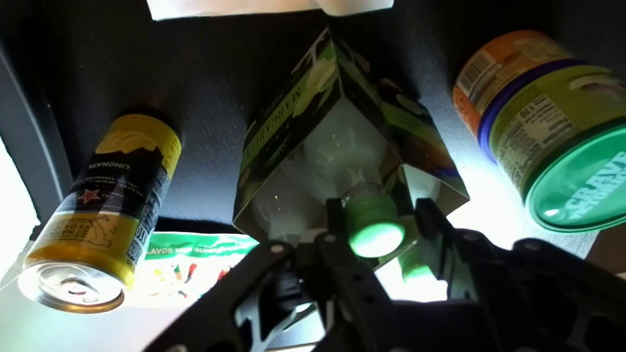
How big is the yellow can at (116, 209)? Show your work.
Physical span ≈ 14.5 cm
Edge pixels: (56, 308), (168, 125)
Apparent span = sqrt((168 - 56)^2 + (308 - 125)^2) = 215 px
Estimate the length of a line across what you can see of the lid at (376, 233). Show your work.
Physical span ≈ 2.9 cm
Edge pixels: (371, 193), (379, 256)
Apparent span = sqrt((379 - 371)^2 + (256 - 193)^2) = 64 px
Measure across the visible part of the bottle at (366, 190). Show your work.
Physical span ≈ 7.4 cm
Edge pixels: (327, 114), (396, 247)
Apparent span = sqrt((396 - 327)^2 + (247 - 114)^2) = 150 px
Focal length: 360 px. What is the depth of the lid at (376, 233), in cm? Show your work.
Distance from the camera = focal length * physical span / apparent span = 360 * 2.9 / 64 = 16.3 cm
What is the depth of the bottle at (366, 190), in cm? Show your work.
Distance from the camera = focal length * physical span / apparent span = 360 * 7.4 / 150 = 17.8 cm
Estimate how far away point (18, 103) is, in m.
0.241
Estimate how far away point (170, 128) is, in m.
0.294
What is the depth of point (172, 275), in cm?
39.3
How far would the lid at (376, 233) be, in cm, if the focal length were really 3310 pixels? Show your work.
Distance from the camera = focal length * physical span / apparent span = 3310 * 2.9 / 64 = 150.0 cm
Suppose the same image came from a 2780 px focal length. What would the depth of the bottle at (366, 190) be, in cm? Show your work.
Distance from the camera = focal length * physical span / apparent span = 2780 * 7.4 / 150 = 137.1 cm
